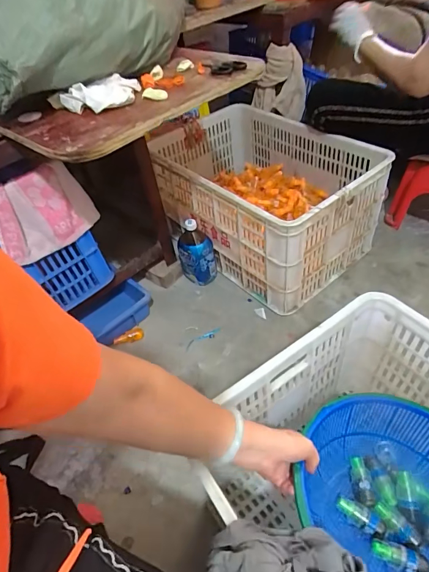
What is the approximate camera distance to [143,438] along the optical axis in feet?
1.307

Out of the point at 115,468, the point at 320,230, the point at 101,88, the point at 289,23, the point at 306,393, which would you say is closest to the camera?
the point at 101,88

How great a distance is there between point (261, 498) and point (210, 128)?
3.530ft

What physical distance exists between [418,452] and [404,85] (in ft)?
2.648

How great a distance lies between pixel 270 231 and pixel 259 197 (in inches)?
12.71

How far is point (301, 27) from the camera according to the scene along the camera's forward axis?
1.293 m

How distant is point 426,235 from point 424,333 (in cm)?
74.3

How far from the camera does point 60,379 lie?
0.239 meters

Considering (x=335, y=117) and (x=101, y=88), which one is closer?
(x=101, y=88)

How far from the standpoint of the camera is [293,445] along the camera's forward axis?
0.492 metres

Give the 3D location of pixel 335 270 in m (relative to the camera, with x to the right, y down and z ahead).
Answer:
(0.351, -0.046, 1.055)

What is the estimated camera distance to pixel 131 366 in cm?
37.4

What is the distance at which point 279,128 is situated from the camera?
1174 millimetres

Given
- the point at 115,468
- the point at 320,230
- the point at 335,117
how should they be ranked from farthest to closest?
the point at 335,117 → the point at 320,230 → the point at 115,468

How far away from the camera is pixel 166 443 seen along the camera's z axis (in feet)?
1.361

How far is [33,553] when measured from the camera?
343mm

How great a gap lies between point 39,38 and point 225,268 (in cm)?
70.7

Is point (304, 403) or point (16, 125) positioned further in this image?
point (304, 403)

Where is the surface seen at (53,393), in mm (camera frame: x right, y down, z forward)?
(-104, 69, 243)

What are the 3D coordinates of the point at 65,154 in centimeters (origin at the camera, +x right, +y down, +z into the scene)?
(-21.3, -18.8, 54.0)

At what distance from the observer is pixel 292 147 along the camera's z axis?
1176 millimetres

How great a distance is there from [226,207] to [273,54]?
531 mm

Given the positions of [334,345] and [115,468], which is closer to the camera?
[334,345]
